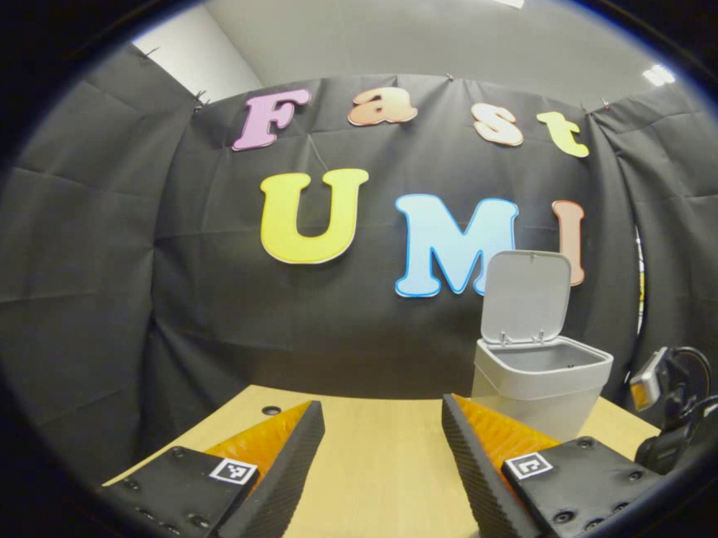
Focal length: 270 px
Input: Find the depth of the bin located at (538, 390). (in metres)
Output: Around 0.283 m.
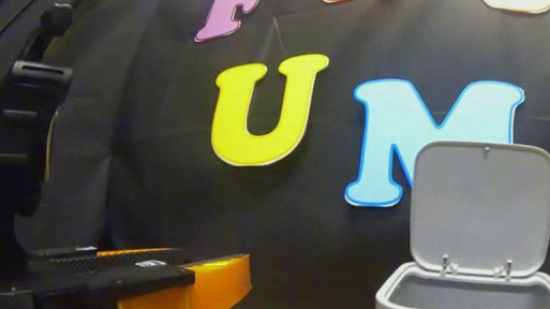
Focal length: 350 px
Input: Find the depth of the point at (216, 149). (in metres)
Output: Around 0.868 m.
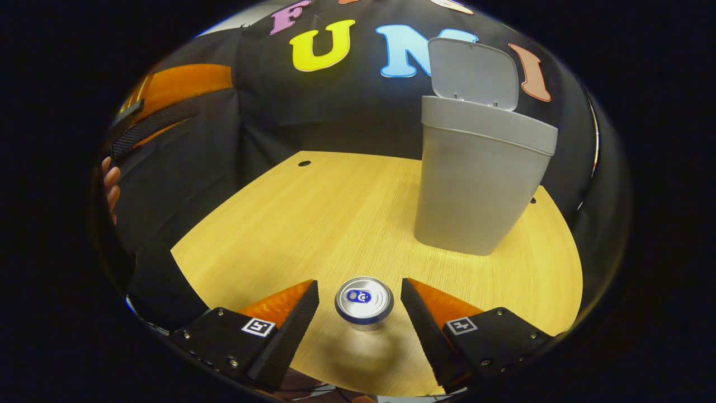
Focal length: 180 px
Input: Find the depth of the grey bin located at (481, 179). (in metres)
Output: Around 0.192 m.
